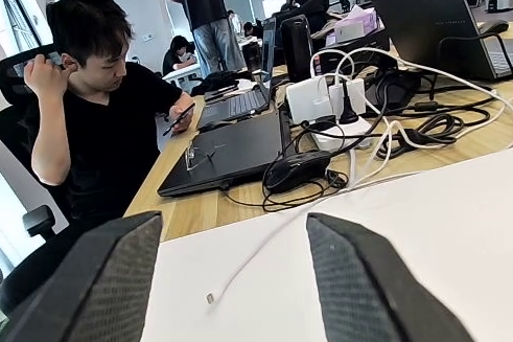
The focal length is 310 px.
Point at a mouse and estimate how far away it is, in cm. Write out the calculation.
Position in the image: (298, 169)
Edge pixels: (264, 184), (330, 156)
Apparent size = sqrt((330 - 264)**2 + (184 - 156)**2) = 72 px
Physical size ~ 9.8 cm
Depth = focal length * physical size / apparent size = 310 * 9.8 / 72 = 42.2 cm
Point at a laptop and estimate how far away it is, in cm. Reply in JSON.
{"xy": [254, 101], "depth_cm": 82.7}
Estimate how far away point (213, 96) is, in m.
1.014
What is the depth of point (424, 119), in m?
0.462
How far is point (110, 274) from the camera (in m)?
0.066
